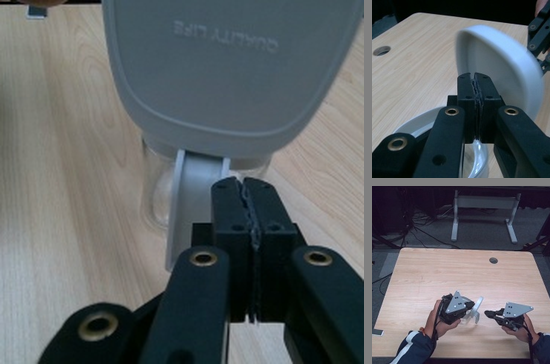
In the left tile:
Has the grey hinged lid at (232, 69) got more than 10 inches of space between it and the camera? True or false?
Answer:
False
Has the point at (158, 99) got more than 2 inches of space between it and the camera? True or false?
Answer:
True
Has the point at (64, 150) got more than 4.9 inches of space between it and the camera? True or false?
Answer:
True
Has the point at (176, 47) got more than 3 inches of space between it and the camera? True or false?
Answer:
True
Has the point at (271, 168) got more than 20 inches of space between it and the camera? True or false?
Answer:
False
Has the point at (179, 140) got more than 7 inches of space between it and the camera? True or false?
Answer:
False
